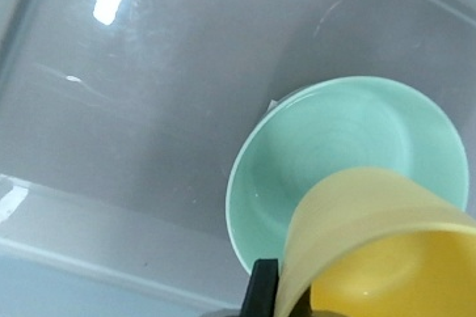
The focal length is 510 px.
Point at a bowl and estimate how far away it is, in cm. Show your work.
Position in the image: (323, 157)
Edges: (226, 194), (454, 127)
Apparent size = √((454 - 226)² + (194 - 127)²) = 238 px
Actual size ≈ 11.1 cm
Distance from the camera = focal length · actual size / apparent size = 510 · 11.1 / 238 = 23.8 cm
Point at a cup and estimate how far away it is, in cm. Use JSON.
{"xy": [426, 303], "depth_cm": 18.8}
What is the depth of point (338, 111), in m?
0.254
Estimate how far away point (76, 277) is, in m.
0.268
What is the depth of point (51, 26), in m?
0.234
